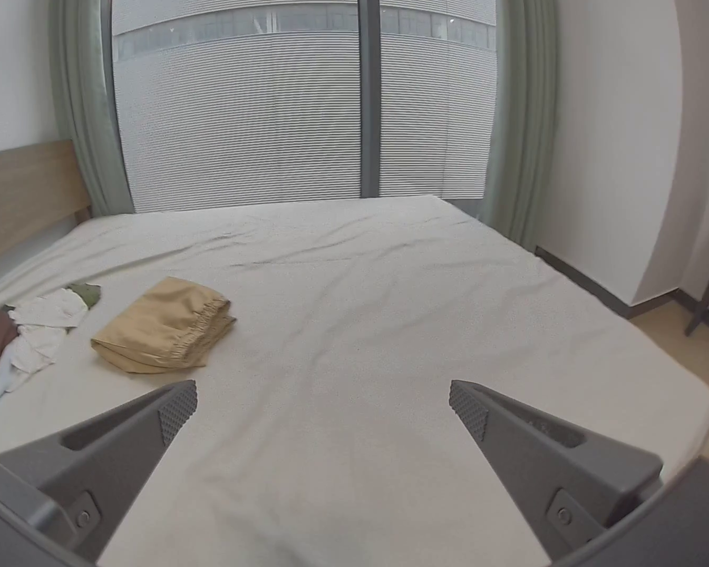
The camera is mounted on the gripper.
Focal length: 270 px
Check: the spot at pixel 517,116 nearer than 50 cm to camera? Nope
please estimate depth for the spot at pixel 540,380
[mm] 408 mm
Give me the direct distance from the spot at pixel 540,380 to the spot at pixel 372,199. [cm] 113.3 cm
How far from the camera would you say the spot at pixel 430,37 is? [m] 1.051 m
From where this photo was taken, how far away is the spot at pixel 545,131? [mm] 1234 mm
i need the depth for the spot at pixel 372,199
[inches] 53.1 in
